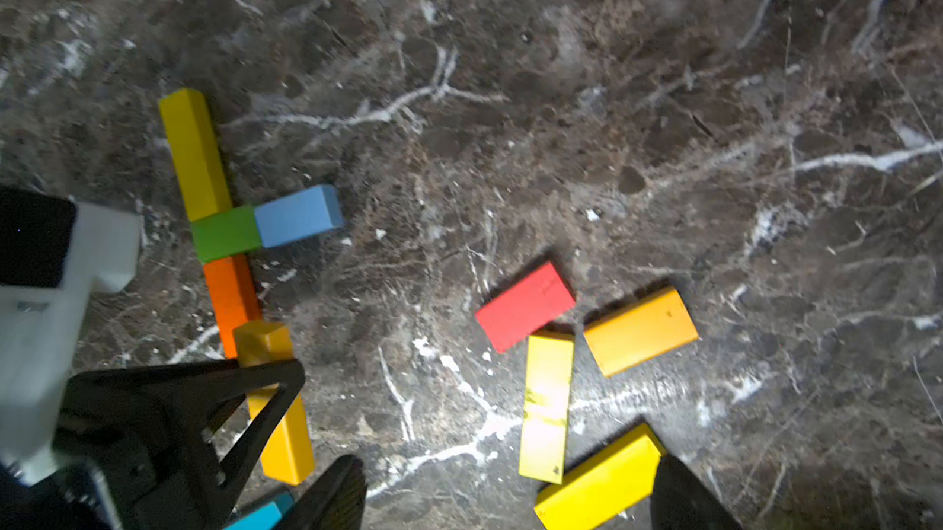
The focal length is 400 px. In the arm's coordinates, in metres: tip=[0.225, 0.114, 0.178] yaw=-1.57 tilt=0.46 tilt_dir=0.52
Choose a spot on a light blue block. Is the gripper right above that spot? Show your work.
Light blue block: at (298, 216)
Spot straight below the gripper: (567, 311)
Gap right in the image ≈ -0.190 m
Gap up in the image ≈ 0.052 m
Image right, in the arm's axes = (cos(yaw), sin(yaw)) = (cos(-1.57), sin(-1.57)) = (0.001, -1.000)
Image up, in the arm's axes = (-sin(yaw), cos(yaw)) = (1.000, 0.001)
Move = gap right * image right + gap up * image up = -0.190 * (0.001, -1.000) + 0.052 * (1.000, 0.001) = (0.052, 0.190) m
Target = tip + move = (0.225, 0.114) + (0.052, 0.190) = (0.277, 0.304) m
Distance to move = sqrt(0.052^2 + 0.190^2) = 0.197 m
Lined up (within 0.02 m)? 0.197 >= 0.02, so no
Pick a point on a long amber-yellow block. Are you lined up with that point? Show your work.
Long amber-yellow block: at (551, 347)
Spot straight below the gripper: (567, 311)
Gap right in the image ≈ -0.010 m
Gap up in the image ≈ -0.023 m
Image right, in the arm's axes = (cos(yaw), sin(yaw)) = (cos(-1.57), sin(-1.57)) = (0.001, -1.000)
Image up, in the arm's axes = (-sin(yaw), cos(yaw)) = (1.000, 0.001)
Move = gap right * image right + gap up * image up = -0.010 * (0.001, -1.000) + (-0.023) * (1.000, 0.001) = (-0.023, 0.010) m
Target = tip + move = (0.225, 0.114) + (-0.023, 0.010) = (0.202, 0.124) m
Distance to move = sqrt((-0.023)^2 + 0.010^2) = 0.025 m
Lined up (within 0.02 m)? 0.025 >= 0.02, so no
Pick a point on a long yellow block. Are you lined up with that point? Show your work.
Long yellow block: at (610, 481)
Spot straight below the gripper: (567, 311)
Gap right in the image ≈ 0.028 m
Gap up in the image ≈ -0.100 m
Image right, in the arm's axes = (cos(yaw), sin(yaw)) = (cos(-1.57), sin(-1.57)) = (0.001, -1.000)
Image up, in the arm's axes = (-sin(yaw), cos(yaw)) = (1.000, 0.001)
Move = gap right * image right + gap up * image up = 0.028 * (0.001, -1.000) + (-0.100) * (1.000, 0.001) = (-0.100, -0.028) m
Target = tip + move = (0.225, 0.114) + (-0.100, -0.028) = (0.125, 0.086) m
Distance to move = sqrt((-0.100)^2 + (-0.028)^2) = 0.104 m
Lined up (within 0.02 m)? 0.104 >= 0.02, so no
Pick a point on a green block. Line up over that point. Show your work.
Green block: at (227, 234)
Spot straight below the gripper: (567, 311)
Gap right in the image ≈ -0.253 m
Gap up in the image ≈ 0.039 m
Image right, in the arm's axes = (cos(yaw), sin(yaw)) = (cos(-1.57), sin(-1.57)) = (0.001, -1.000)
Image up, in the arm's axes = (-sin(yaw), cos(yaw)) = (1.000, 0.001)
Move = gap right * image right + gap up * image up = -0.253 * (0.001, -1.000) + 0.039 * (1.000, 0.001) = (0.039, 0.253) m
Target = tip + move = (0.225, 0.114) + (0.039, 0.253) = (0.264, 0.367) m
Distance to move = sqrt(0.039^2 + 0.253^2) = 0.256 m
Lined up already (within 0.02 m)? 0.256 >= 0.02, so no
